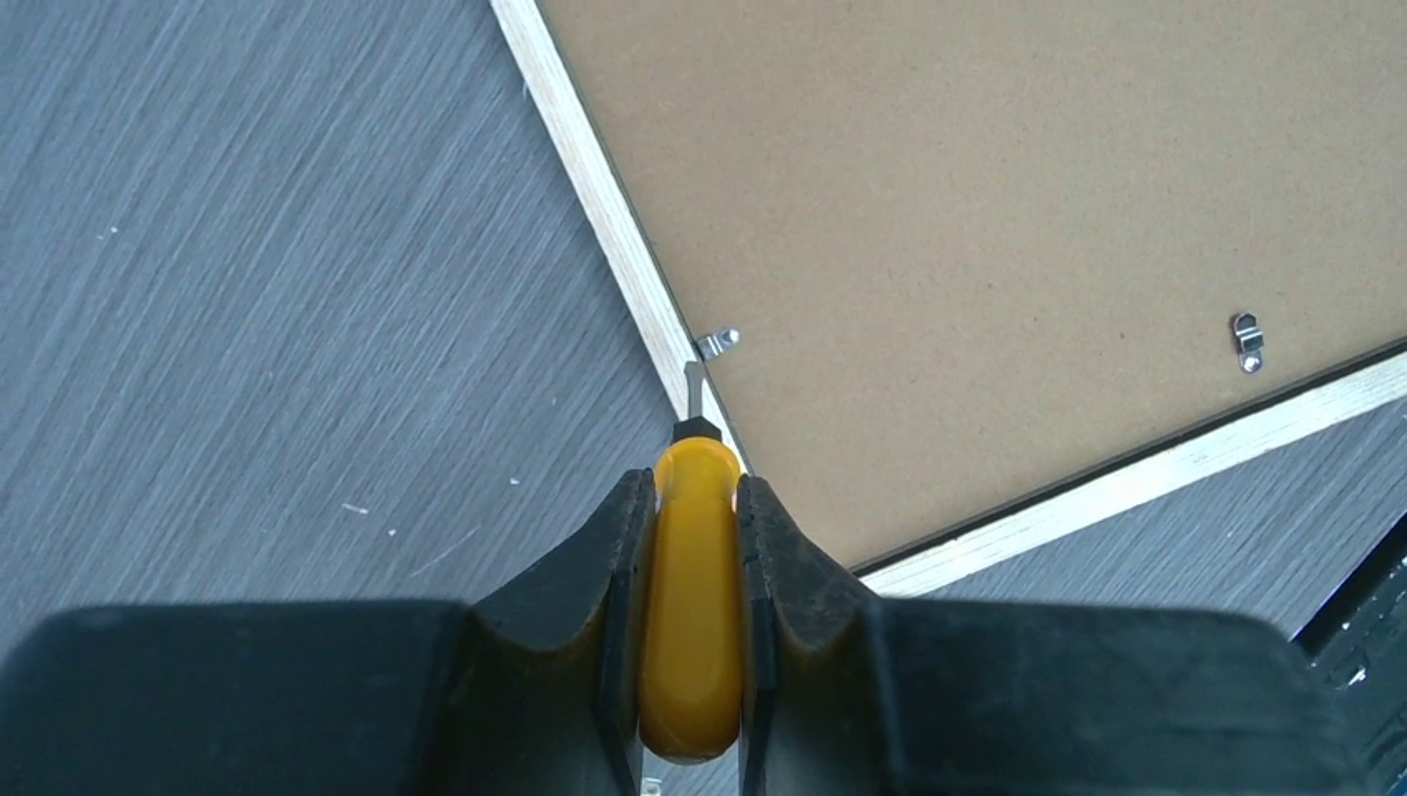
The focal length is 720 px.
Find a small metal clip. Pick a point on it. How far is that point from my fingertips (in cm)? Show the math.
Where the fingertips would meet: pixel (691, 488), depth ≈ 14.9 cm
Small metal clip: pixel (1248, 332), depth ≈ 26.3 cm
Forward = object depth − fingertip depth = 26.3 − 14.9 = 11.4 cm
Right of the fingertips ≈ 20.5 cm
Down from the fingertips ≈ -4.4 cm
Distance = √(forward² + right² + down²) = √(11.4² + 20.5² + (-4.4)²) = 23.9 cm
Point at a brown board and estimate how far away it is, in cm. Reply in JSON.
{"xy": [979, 194], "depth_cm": 25.6}
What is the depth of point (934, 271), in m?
0.260
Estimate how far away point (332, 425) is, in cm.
28.7
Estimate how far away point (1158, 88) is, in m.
0.251
